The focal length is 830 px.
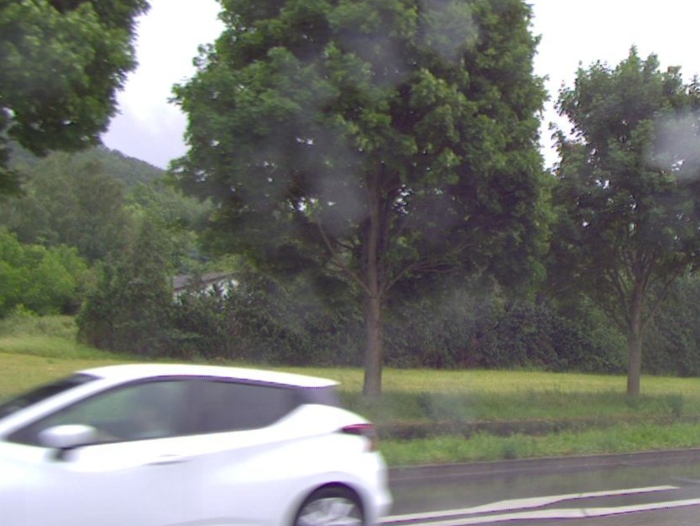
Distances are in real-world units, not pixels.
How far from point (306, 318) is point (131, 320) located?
37.2ft

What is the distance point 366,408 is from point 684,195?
17.8 metres

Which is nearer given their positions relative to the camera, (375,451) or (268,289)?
(375,451)

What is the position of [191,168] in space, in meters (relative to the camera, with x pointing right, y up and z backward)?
(-3.59, 2.03, -20.20)

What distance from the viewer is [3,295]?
62.0 m

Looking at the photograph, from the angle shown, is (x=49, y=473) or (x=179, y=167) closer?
(x=49, y=473)

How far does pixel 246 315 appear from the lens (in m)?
49.4

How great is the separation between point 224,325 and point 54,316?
1088 cm

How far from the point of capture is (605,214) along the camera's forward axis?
72.0 feet

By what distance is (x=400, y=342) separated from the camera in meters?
55.7

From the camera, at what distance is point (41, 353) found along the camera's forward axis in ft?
125

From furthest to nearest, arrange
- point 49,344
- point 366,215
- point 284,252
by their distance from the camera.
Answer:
point 49,344 > point 284,252 > point 366,215

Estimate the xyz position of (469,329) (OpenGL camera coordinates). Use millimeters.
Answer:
(8839, -4693, -61061)

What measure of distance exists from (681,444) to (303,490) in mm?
11209

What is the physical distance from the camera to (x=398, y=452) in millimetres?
6431

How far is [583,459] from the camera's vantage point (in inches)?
520

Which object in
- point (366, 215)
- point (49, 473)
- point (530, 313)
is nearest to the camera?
point (49, 473)

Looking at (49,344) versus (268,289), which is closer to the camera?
(49,344)

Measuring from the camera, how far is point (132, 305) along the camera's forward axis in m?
46.4

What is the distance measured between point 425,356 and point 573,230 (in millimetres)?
35579

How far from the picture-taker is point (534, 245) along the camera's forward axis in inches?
824

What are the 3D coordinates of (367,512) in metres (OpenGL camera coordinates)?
(0.13, -1.81, -6.17)

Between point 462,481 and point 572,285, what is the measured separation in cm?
1762
